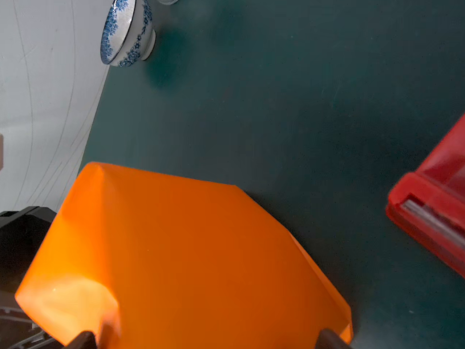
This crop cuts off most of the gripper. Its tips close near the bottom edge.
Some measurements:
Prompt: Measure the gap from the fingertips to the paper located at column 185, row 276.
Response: 2.9cm.

